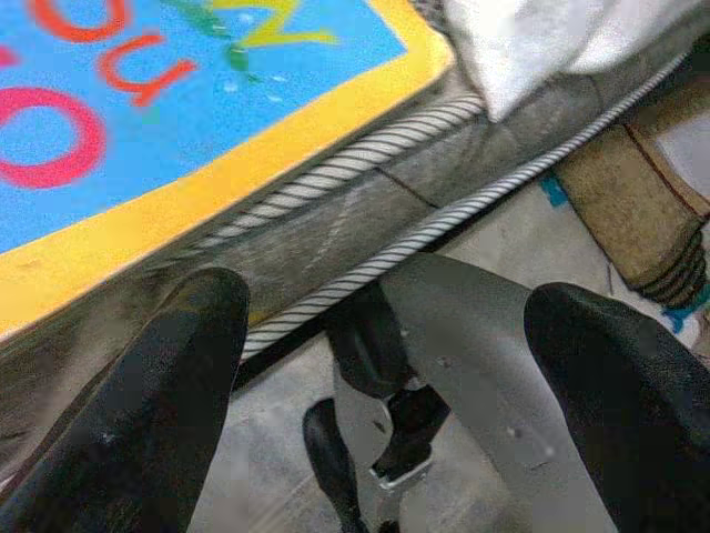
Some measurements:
Query: Which lies at the greater depth: the spot at (125, 108) or the spot at (487, 351)?
1. the spot at (487, 351)
2. the spot at (125, 108)
Result: 1.
Query: Report the depth value at the spot at (662, 453).
1. 22.3 cm
2. 6.2 cm
3. 11.7 cm
Result: 2.
Query: Please tell me the depth of the spot at (210, 289) as seen from the camera.
1. 8.7 cm
2. 4.3 cm
3. 2.1 cm
Result: 1.
Query: Estimate the distance from the camera to the spot at (496, 510).
1. 133.0 cm
2. 252.1 cm
3. 70.2 cm
4. 477.7 cm
Result: 3.
Query: Find the distance between the spot at (288, 444) and the camera.
1. 60.4 cm
2. 31.3 cm
3. 16.2 cm
Result: 1.
